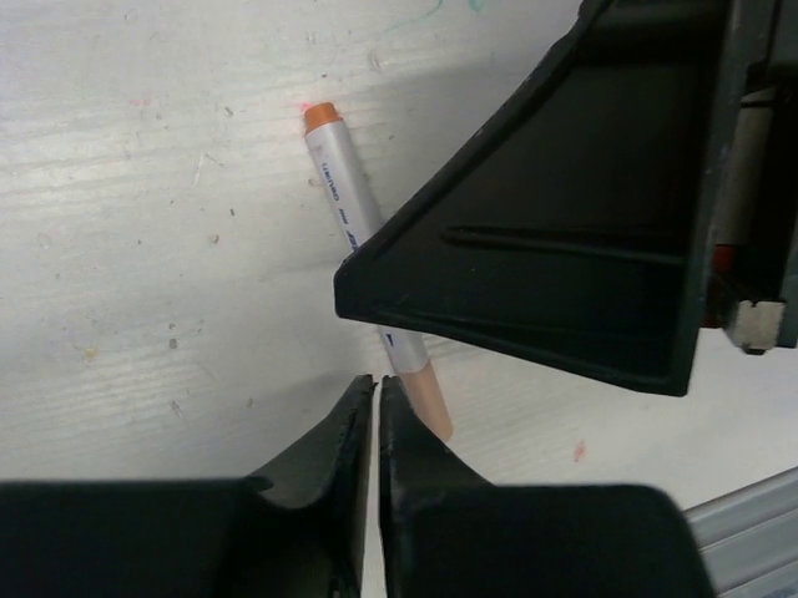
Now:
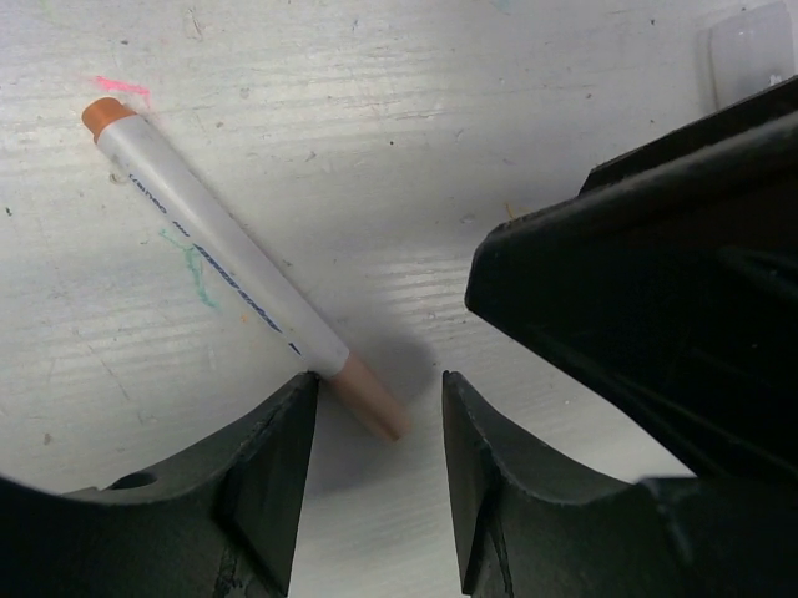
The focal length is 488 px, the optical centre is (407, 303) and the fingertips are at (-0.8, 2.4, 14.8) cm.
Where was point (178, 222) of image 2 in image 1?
[343, 209]
